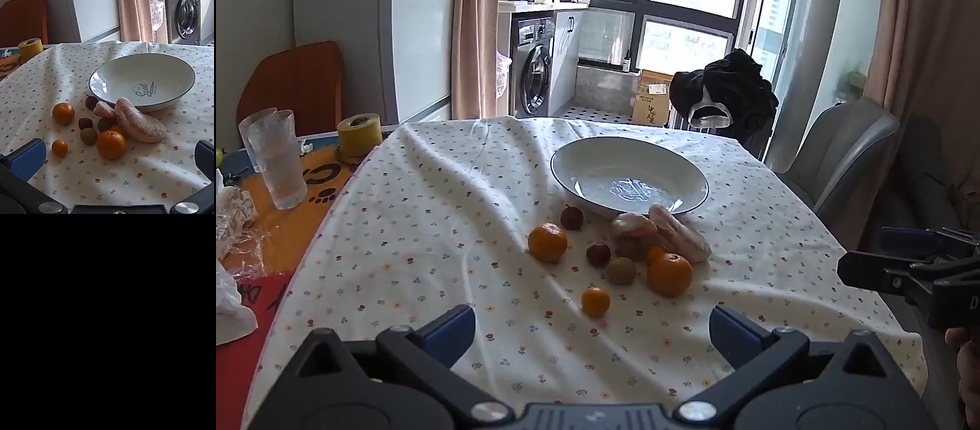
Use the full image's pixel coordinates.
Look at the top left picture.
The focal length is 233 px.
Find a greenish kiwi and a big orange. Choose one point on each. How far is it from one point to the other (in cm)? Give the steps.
Greenish kiwi: pixel (88, 136), depth: about 35.3 cm
Big orange: pixel (111, 144), depth: about 31.6 cm
Offset across the image: about 3.7 cm
Depth offset = 35.3 - 31.6 = 3.7 cm
Total distance = sqrt(offset across the image^2 + depth offset^2) = sqrt(3.7^2 + 3.7^2) = 5.2 cm
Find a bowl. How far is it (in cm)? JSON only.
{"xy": [142, 79], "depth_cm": 50.4}
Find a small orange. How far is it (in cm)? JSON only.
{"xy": [59, 148], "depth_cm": 33.7}
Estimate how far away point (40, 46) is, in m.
0.746
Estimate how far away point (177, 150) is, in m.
0.324
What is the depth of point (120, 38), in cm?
148.8
